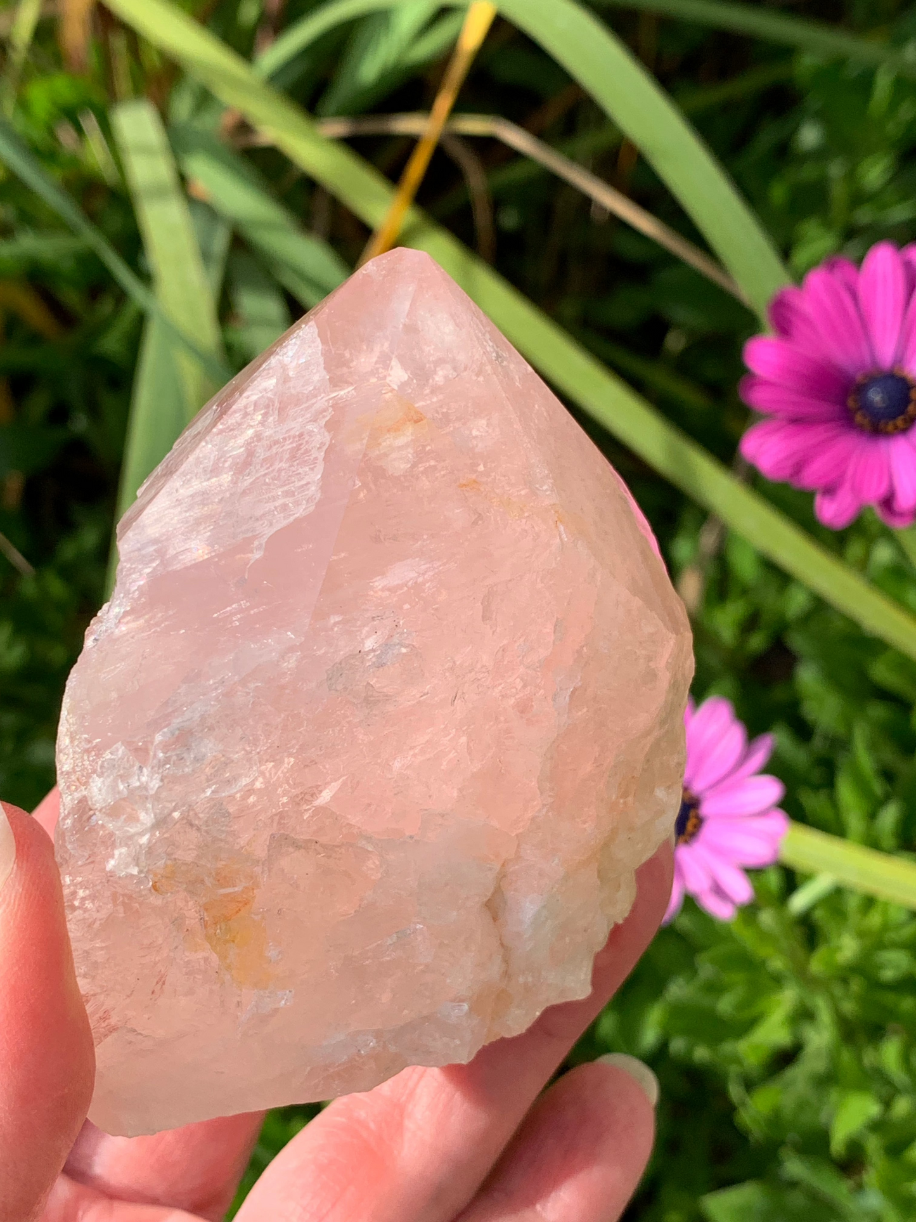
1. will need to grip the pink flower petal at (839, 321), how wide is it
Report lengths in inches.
0.3 inches.
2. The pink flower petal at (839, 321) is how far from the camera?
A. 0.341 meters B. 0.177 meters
A
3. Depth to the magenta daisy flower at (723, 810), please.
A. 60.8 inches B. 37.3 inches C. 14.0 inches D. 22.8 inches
C
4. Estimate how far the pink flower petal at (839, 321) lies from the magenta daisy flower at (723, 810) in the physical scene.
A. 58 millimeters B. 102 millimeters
B
